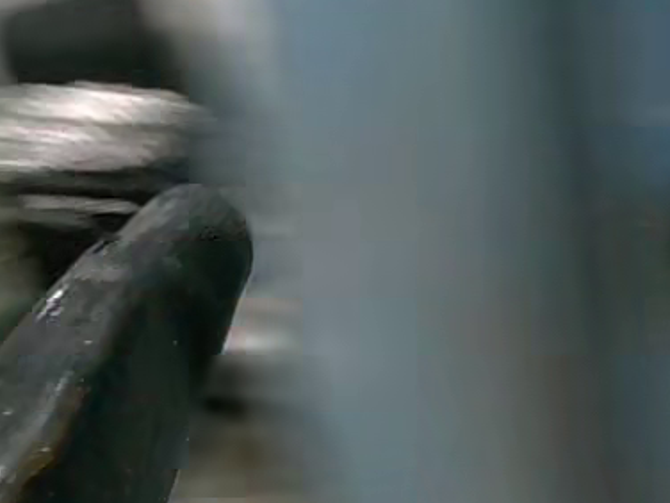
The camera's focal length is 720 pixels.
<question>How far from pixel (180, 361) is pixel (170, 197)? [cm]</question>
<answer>3.0 cm.</answer>
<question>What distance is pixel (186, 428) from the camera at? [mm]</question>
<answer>85 mm.</answer>
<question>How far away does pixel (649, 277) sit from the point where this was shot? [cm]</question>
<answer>9.5 cm.</answer>
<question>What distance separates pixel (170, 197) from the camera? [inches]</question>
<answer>4.1 in.</answer>
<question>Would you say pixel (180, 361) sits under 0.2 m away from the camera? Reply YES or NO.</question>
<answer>YES.</answer>
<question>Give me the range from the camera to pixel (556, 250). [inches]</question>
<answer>4.0 in.</answer>
